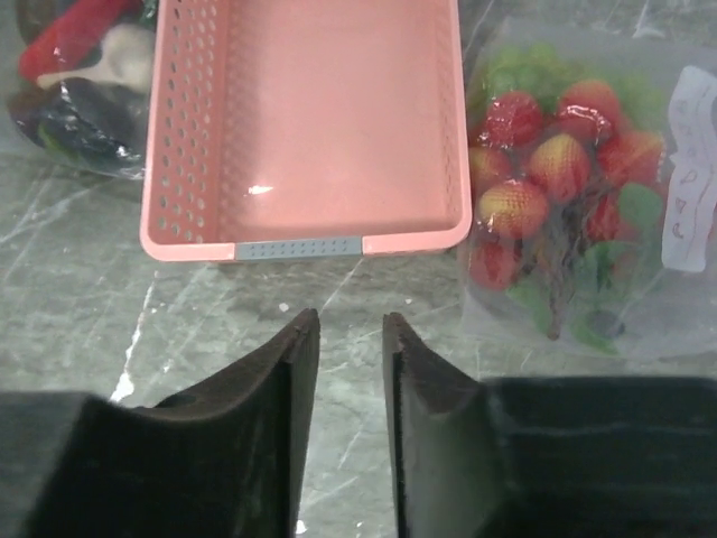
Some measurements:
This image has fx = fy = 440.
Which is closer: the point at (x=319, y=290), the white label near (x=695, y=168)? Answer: the white label near (x=695, y=168)
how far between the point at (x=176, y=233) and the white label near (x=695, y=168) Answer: 33.5 cm
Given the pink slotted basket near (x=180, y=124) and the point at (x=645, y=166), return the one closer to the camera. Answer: the point at (x=645, y=166)
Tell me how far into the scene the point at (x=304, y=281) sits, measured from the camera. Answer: 34.9 cm
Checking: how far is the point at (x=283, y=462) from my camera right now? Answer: 9.1 cm
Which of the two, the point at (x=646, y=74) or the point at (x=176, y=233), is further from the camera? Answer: the point at (x=176, y=233)
